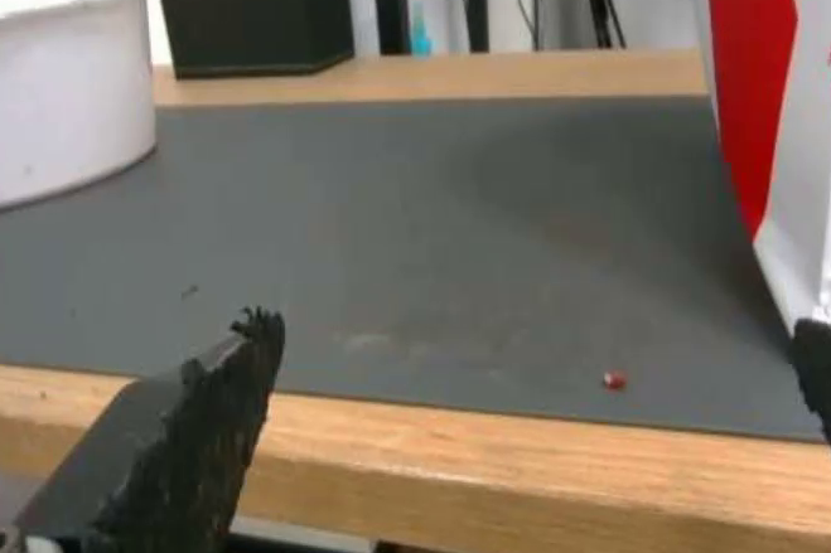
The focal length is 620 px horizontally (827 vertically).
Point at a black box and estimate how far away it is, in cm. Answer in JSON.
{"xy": [251, 20], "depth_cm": 75.1}
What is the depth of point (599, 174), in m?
0.414
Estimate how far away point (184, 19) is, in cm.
76.7
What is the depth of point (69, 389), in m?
0.267
